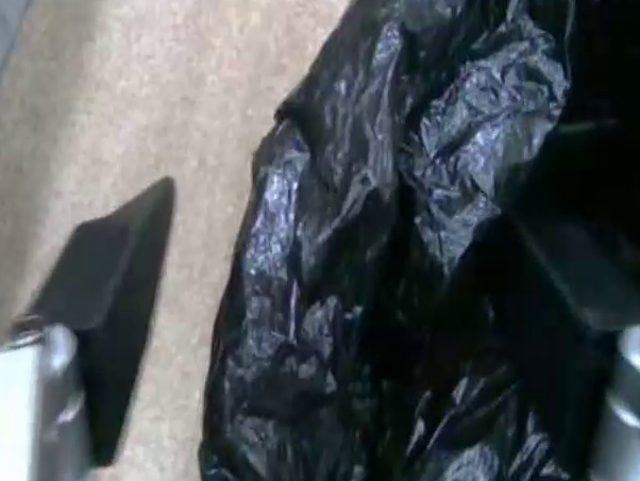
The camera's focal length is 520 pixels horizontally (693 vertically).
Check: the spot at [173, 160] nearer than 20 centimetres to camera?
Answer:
No
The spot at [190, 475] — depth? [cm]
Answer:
Depth: 33.2 centimetres.
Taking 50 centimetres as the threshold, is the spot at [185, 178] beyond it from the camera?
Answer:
No
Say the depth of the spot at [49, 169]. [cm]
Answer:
37.0 centimetres from the camera.
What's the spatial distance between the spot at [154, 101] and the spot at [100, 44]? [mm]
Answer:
It comes to 61 millimetres.
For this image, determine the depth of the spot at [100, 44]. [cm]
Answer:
Approximately 39.3 centimetres.
